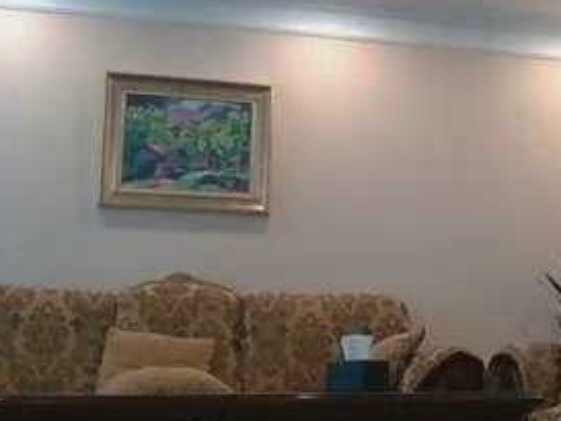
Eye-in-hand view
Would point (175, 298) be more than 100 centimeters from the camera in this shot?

yes

